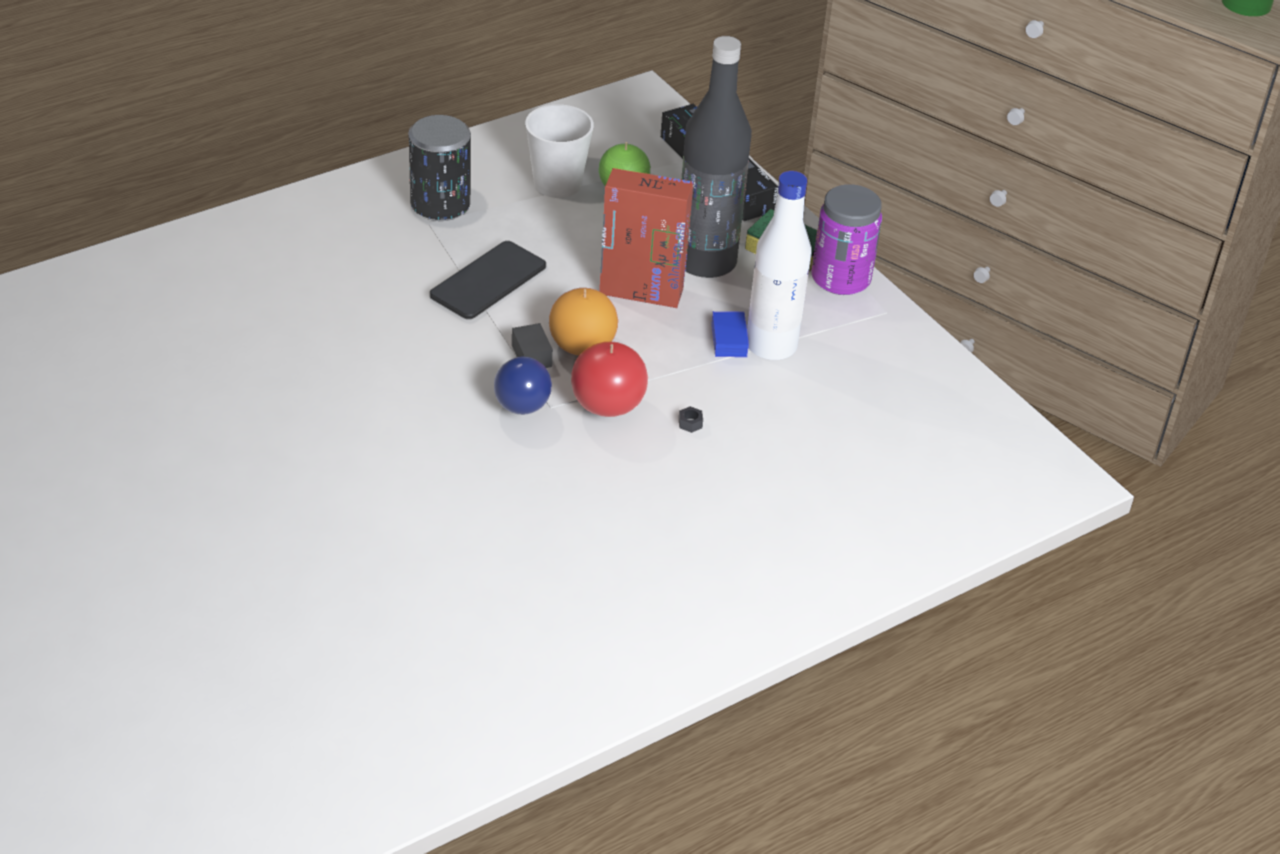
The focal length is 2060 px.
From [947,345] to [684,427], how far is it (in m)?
0.350

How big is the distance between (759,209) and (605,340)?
0.345 meters

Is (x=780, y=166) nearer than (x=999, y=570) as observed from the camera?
No

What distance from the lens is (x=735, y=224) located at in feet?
7.954

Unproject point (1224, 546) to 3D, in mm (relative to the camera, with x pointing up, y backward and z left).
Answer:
(-202, -3489, -988)

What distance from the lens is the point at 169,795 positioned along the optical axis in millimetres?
1868

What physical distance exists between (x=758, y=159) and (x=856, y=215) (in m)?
1.892

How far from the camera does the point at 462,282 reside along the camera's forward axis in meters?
2.416

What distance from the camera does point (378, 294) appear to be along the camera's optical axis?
2407mm

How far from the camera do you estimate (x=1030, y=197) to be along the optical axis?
11.361ft

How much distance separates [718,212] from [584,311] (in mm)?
219

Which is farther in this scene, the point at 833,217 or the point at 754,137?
the point at 754,137

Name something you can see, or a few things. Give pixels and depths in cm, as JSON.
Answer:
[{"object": "nut", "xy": [693, 423], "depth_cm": 225.4}, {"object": "bottle", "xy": [780, 274], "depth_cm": 227.5}]

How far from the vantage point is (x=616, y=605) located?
206.9 cm

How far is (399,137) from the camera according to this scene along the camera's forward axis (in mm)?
4227

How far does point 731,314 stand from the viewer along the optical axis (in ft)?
7.821

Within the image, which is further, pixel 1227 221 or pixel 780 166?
pixel 780 166

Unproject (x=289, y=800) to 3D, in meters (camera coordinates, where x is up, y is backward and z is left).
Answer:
(-0.339, -1.871, 0.318)
